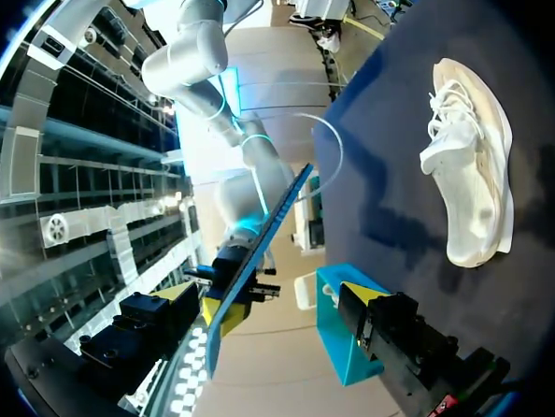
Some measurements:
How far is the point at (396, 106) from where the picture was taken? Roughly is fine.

35 centimeters

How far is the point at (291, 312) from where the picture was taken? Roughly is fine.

234 centimeters

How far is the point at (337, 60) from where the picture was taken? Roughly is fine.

182 centimeters

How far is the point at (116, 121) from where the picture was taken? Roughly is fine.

371 centimeters

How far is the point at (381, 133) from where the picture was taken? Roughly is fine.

44 centimeters

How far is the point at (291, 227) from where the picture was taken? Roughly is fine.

245 centimeters

